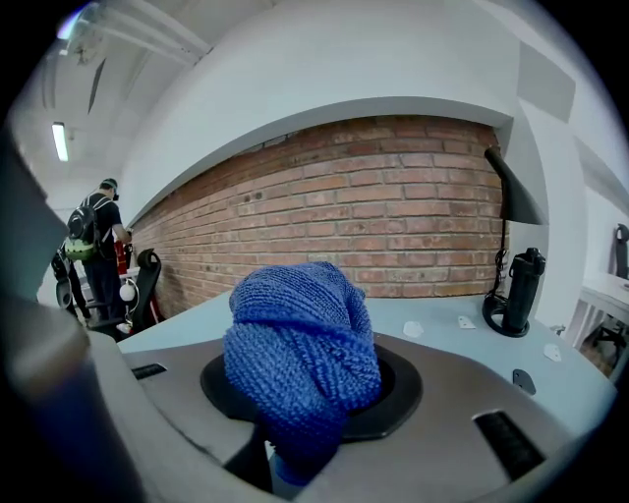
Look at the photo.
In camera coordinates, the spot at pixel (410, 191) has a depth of 44 centimetres.
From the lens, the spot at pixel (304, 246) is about 59 centimetres away.
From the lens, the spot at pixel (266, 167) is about 60 centimetres away.
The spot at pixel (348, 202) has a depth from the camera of 52 centimetres.
